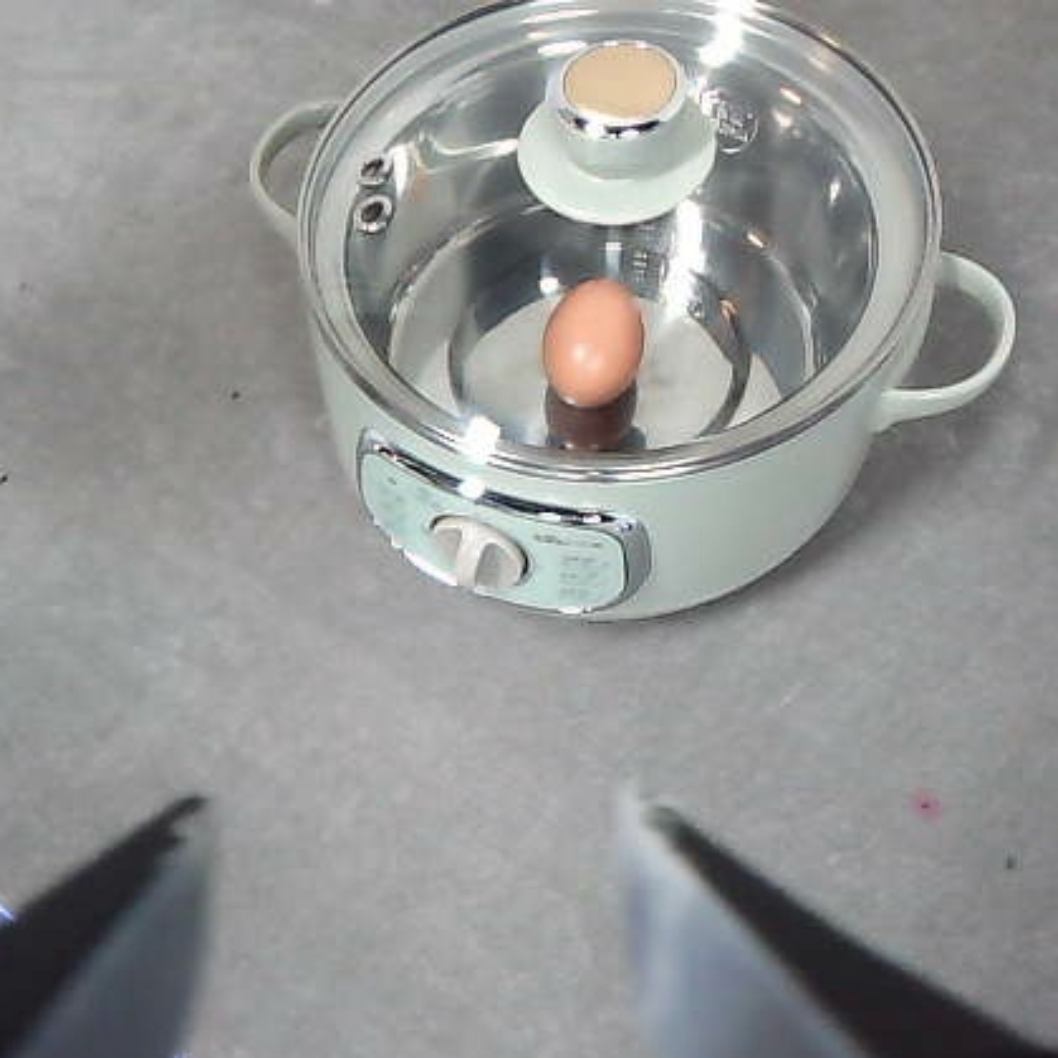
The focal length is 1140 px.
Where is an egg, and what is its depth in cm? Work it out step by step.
Pixel: (594, 342)
Opposite edges: (593, 281), (593, 405)
Size in pixels = 405 - 281 = 124 px
Real size ≈ 5.2 cm
Depth = focal length · real size / size in pixels = 1140 · 5.2 / 124 = 47.8 cm
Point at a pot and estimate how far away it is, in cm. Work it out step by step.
Pixel: (700, 152)
Opposite edges: (337, 446), (915, 129)
Size in pixels = √((915 - 337)² + (446 - 129)²) = 659 px
Real size ≈ 25.1 cm
Depth = focal length · real size / size in pixels = 1140 · 25.1 / 659 = 43.4 cm
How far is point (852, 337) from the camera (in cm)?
41.4
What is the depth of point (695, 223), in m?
0.520
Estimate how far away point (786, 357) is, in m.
0.507
